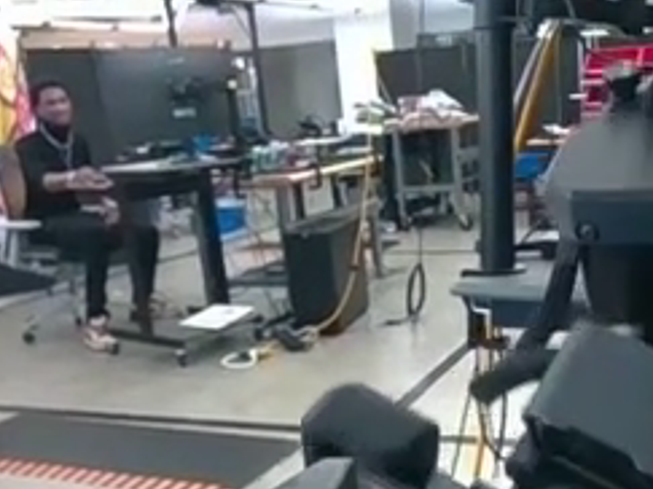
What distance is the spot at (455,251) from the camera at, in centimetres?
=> 581.8 cm.
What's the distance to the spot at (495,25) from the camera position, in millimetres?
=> 1125 mm.
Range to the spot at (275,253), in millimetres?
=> 5518 mm.
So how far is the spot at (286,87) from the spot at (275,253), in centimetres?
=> 103.6 cm.
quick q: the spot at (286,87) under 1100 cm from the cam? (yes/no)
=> Yes.
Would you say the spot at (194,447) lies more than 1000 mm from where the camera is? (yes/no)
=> Yes.
